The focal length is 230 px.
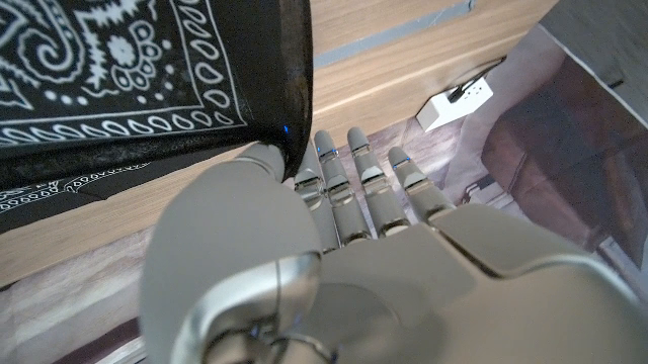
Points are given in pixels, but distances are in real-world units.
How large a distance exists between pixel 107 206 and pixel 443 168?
0.63 m

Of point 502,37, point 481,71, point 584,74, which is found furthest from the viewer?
point 584,74

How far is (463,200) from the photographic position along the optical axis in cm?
47.4

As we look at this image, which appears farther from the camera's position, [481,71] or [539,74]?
[539,74]

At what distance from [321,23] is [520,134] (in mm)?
582

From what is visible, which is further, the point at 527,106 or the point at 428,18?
the point at 527,106

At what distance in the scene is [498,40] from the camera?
0.40 m

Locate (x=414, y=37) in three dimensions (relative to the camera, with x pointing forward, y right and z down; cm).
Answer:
(29.7, 12.6, -18.2)

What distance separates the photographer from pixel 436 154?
0.52 m

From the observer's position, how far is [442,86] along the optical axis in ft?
1.54

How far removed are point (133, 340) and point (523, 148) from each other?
2.971ft

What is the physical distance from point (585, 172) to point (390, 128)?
0.44 meters

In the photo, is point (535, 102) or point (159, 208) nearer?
point (159, 208)

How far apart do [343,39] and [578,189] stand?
24.59 inches

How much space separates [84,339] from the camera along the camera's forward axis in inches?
16.24

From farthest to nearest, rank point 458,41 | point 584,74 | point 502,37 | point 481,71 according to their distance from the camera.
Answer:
1. point 584,74
2. point 481,71
3. point 502,37
4. point 458,41

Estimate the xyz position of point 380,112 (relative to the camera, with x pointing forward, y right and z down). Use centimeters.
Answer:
(45.8, 12.4, -14.0)

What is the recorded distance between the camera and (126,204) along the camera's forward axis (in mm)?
360

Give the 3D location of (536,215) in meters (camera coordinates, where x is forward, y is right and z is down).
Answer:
(0.487, 0.470, 0.056)

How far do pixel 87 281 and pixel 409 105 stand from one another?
730 millimetres

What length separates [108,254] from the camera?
45.4cm

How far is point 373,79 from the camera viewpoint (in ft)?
1.11

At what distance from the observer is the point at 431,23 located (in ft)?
0.94
